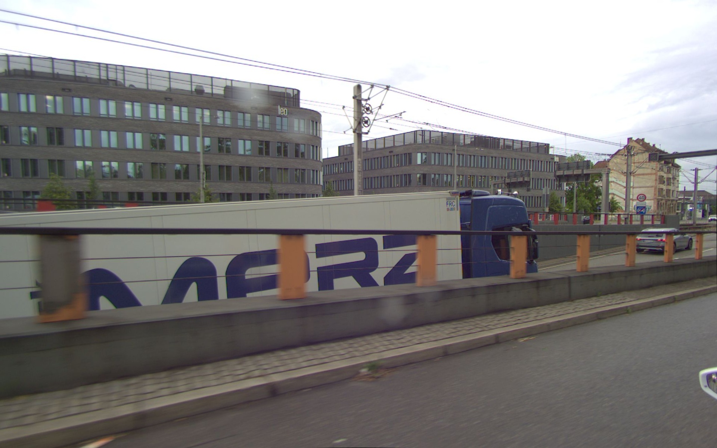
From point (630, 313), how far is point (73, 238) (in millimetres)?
8755

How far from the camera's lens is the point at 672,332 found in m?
5.74

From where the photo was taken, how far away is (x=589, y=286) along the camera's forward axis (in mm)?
7148

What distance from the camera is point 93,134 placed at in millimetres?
44945

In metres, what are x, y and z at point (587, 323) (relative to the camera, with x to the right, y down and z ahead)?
(3.67, 1.50, 5.96)

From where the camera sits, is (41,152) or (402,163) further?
(402,163)

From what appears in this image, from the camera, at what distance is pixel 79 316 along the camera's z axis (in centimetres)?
311

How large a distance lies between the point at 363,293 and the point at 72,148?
5241cm

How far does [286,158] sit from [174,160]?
1495cm

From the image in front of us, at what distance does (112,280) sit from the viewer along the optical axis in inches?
176

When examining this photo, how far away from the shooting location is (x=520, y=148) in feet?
248

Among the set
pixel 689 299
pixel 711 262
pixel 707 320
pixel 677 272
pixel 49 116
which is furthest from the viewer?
pixel 49 116

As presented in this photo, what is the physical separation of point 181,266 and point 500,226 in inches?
269

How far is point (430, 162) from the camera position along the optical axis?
6594cm

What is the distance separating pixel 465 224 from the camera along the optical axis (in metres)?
7.92

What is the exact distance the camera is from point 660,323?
6400mm

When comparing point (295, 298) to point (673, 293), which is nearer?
point (295, 298)

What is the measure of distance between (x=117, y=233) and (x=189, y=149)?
49692mm

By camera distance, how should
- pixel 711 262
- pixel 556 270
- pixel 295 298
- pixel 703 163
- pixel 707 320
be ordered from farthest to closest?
pixel 703 163, pixel 556 270, pixel 711 262, pixel 707 320, pixel 295 298

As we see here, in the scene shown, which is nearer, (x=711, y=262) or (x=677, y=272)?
(x=677, y=272)

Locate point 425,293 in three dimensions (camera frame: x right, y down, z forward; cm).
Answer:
(90, 90, 515)

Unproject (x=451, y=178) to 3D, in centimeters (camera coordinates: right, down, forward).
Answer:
(1664, -862, 6793)

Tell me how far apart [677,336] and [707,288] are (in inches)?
188
